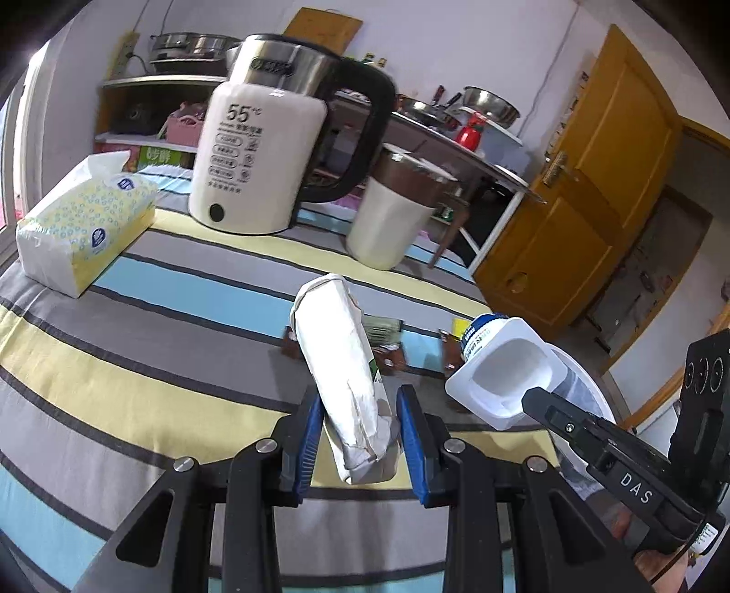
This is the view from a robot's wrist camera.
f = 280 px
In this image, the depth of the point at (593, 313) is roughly 237.8 cm.
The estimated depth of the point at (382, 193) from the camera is 27.4 cm.
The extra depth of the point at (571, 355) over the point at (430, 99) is 83.2 cm.
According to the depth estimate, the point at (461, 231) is 121.4 cm from the camera.
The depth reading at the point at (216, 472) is 6.8 cm.
